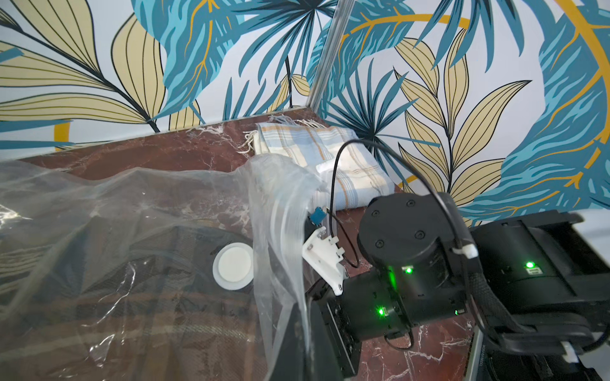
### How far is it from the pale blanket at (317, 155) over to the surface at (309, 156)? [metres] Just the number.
0.024

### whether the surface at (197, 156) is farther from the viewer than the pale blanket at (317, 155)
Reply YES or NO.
NO

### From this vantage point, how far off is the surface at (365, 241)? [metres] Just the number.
0.163

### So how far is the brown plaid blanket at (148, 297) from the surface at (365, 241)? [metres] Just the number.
0.271

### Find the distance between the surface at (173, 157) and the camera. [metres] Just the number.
0.448

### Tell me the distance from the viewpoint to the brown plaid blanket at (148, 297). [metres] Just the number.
0.261

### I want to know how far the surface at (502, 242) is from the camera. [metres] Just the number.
0.161

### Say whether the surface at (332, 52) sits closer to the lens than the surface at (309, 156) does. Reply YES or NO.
NO

